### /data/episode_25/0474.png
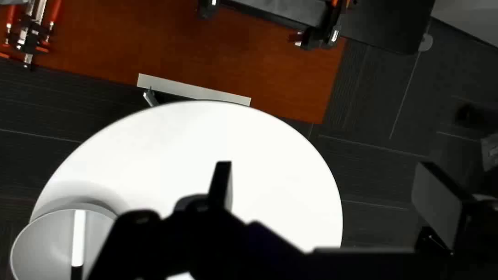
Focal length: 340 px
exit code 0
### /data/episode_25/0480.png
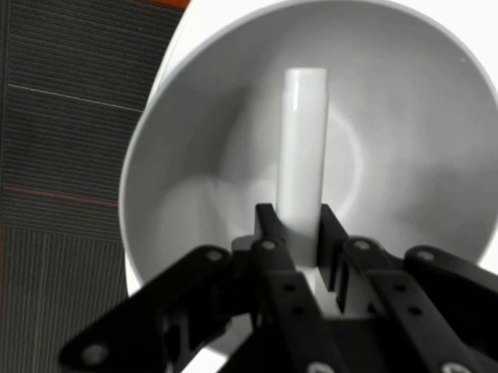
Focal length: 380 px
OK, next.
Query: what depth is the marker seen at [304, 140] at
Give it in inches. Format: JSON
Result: {"value_in": 5.8}
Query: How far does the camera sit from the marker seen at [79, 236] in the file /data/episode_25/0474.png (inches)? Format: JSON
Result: {"value_in": 23.5}
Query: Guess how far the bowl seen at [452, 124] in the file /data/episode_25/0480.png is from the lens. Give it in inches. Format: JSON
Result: {"value_in": 7.4}
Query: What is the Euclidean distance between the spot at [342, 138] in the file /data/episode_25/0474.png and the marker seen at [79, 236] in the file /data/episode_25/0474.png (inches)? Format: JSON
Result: {"value_in": 48.2}
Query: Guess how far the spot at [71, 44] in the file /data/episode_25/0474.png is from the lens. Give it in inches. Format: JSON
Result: {"value_in": 44.8}
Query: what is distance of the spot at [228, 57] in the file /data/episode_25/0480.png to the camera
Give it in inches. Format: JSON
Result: {"value_in": 6.2}
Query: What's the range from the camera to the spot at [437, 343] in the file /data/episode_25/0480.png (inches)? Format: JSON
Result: {"value_in": 3.1}
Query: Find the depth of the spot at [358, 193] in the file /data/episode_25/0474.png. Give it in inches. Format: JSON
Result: {"value_in": 65.9}
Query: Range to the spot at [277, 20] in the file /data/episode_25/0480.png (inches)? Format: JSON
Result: {"value_in": 5.8}
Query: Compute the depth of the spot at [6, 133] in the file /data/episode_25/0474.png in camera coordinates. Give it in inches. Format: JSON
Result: {"value_in": 46.4}
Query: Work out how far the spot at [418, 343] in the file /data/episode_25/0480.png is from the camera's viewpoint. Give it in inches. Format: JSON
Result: {"value_in": 3.1}
